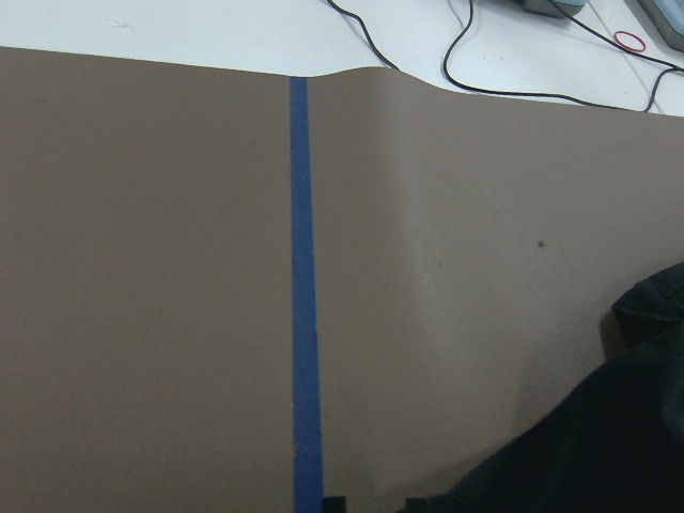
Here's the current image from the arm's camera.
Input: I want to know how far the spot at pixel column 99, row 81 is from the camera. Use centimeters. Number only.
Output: 26.6
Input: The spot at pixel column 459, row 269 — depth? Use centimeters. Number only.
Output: 23.3
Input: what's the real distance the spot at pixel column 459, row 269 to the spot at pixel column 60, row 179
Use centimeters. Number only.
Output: 18.7
